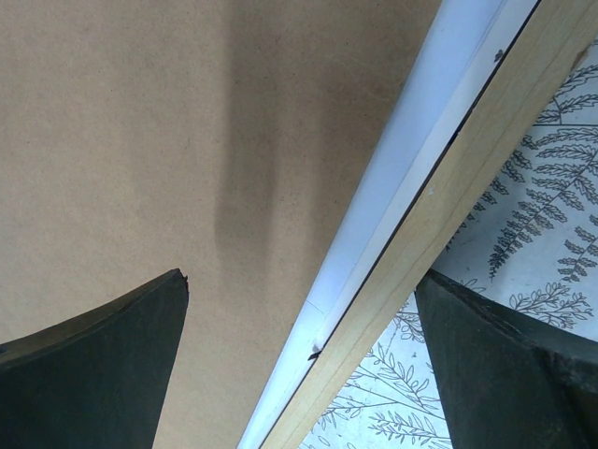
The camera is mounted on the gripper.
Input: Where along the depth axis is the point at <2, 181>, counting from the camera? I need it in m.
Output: 0.228
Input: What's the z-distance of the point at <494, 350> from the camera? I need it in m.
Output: 0.088
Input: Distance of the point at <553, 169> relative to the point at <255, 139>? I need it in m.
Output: 0.097
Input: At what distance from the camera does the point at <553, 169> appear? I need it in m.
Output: 0.119
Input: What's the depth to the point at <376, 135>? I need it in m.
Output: 0.127
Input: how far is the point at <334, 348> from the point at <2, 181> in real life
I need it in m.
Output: 0.207
